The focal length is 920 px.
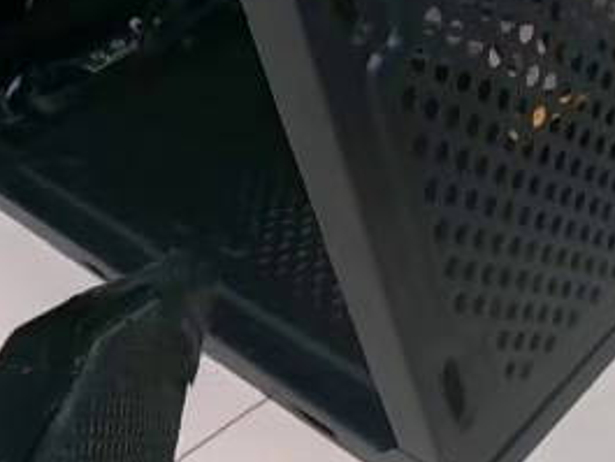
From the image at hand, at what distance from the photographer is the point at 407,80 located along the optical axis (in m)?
0.165

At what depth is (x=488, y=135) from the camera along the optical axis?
7.46 inches

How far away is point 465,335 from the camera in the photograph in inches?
7.87

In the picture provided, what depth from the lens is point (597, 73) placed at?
0.674 ft

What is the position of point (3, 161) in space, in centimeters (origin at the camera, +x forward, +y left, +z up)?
(45.0, 14.0, 3.3)

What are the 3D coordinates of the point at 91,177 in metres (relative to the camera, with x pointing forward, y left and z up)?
(0.415, 0.092, 0.023)

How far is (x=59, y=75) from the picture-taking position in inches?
19.42

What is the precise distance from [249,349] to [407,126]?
0.460 ft

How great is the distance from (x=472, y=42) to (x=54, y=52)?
362mm

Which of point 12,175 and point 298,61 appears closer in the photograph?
point 298,61

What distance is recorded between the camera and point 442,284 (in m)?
0.189

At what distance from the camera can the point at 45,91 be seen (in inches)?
19.22

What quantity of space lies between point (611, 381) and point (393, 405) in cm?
7.6

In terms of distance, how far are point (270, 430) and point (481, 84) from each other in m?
0.134

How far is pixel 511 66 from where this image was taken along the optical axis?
188 mm

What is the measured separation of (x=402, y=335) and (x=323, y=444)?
87mm

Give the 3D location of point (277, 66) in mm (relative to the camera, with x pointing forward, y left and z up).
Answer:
(160, 5, 28)

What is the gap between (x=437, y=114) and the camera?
0.173 metres

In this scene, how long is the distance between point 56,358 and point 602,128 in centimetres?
16.6
